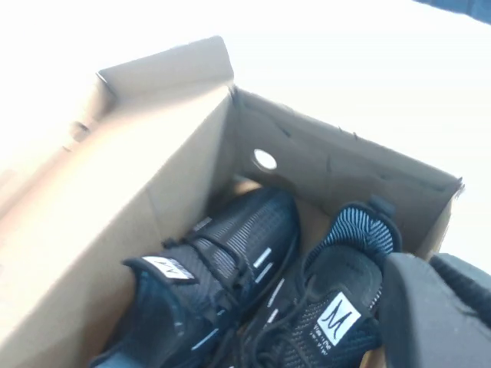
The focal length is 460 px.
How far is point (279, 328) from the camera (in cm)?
34.6
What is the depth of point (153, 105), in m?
0.481
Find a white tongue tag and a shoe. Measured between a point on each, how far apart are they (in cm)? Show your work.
White tongue tag: at (173, 270), depth ≈ 34.1 cm
Shoe: at (198, 287), depth ≈ 35.1 cm
Difference across the image ≈ 2.3 cm
Depth difference = 35.1 - 34.1 = 1.0 cm
Straight-line distance = √(difference across the image² + depth difference²) = √(2.3² + 1.0²) = 2.5 cm
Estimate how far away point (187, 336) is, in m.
0.348
